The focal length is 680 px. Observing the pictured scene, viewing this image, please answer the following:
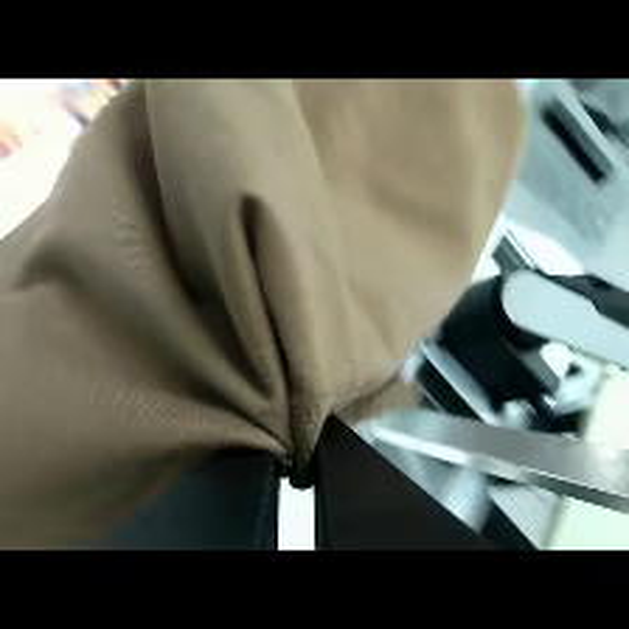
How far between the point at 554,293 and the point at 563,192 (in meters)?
0.323

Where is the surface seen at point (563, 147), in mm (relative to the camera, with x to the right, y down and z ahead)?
(396, -262, 990)

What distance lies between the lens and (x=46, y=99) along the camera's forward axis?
556 mm

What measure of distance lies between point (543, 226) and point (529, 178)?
72 mm

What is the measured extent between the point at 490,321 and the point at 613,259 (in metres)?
0.414

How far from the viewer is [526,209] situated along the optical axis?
2.947ft

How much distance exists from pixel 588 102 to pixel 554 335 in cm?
54.0

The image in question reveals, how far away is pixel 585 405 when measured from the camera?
762mm

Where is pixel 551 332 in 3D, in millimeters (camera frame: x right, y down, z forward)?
(261, 7, 681)

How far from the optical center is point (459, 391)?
71.6cm

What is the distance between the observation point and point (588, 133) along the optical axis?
40.11 inches

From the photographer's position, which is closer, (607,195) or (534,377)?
(534,377)

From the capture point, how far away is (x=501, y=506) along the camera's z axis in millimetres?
707

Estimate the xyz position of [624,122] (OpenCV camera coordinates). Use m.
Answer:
(0.534, -0.328, 1.086)

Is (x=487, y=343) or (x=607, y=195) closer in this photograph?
(x=487, y=343)

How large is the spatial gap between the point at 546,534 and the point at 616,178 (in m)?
0.594

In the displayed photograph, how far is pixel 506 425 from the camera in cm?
73.8

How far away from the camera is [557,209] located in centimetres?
93.8

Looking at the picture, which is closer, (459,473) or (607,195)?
(459,473)

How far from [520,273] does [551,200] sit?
1.020 ft

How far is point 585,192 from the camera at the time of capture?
0.986 meters
